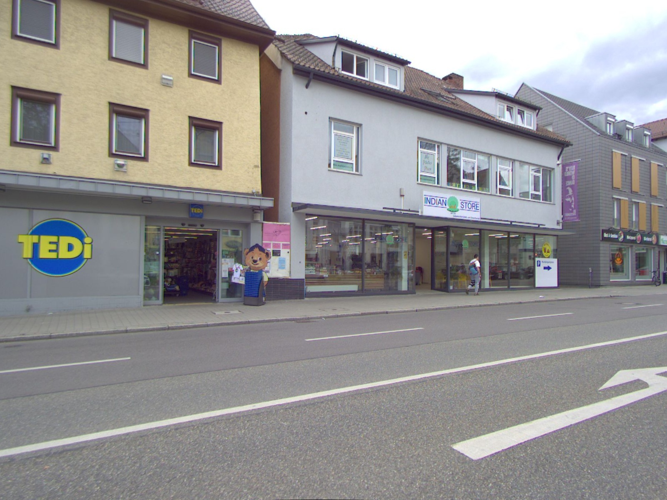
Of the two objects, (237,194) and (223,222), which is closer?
(237,194)

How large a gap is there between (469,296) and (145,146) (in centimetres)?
1213

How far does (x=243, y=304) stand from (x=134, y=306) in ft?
9.81

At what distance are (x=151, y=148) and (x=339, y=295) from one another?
7.91 meters

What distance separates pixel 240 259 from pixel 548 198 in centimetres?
1835

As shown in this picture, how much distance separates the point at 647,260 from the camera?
96.5 feet

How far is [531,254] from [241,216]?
1652cm

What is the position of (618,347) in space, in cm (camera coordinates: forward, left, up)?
(679, -463, -153)

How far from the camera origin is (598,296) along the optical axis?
57.5ft

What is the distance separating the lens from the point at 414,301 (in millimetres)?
14111

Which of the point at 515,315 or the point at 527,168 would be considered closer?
the point at 515,315

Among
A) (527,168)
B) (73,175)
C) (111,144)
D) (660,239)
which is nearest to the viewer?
(73,175)

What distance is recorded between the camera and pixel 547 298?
52.9 ft

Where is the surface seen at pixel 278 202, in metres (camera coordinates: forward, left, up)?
(15.35, 2.08, 1.71)

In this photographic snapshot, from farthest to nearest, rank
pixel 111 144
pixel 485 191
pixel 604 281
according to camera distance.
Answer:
pixel 604 281 → pixel 485 191 → pixel 111 144

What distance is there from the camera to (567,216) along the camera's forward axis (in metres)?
23.0

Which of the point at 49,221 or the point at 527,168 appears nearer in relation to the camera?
the point at 49,221

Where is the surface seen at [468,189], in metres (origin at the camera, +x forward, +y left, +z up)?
(19.69, -6.39, 2.76)

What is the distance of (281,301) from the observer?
1335cm

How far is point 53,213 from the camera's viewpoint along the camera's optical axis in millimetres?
10861

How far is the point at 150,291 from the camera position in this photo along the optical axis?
12.4m

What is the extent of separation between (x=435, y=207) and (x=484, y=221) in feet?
9.98

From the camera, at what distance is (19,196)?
34.3ft
